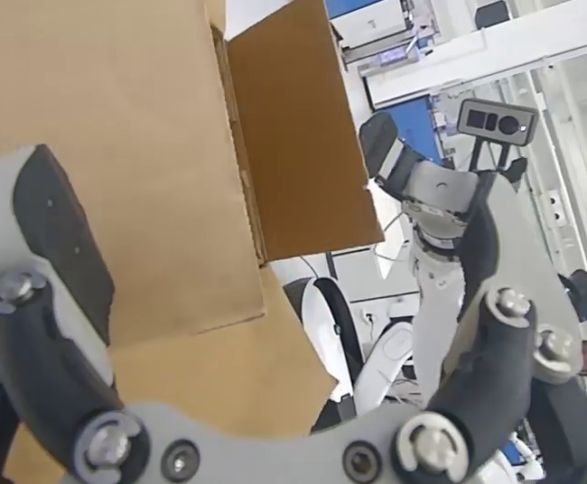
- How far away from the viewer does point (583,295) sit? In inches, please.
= 72.4
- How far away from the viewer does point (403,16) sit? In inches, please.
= 198.7
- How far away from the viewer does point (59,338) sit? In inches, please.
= 3.0
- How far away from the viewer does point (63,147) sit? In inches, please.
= 5.7
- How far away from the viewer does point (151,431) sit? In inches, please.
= 2.7
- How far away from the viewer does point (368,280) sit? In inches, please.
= 130.2
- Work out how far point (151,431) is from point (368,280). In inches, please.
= 129.8
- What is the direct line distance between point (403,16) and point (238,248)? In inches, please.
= 228.5
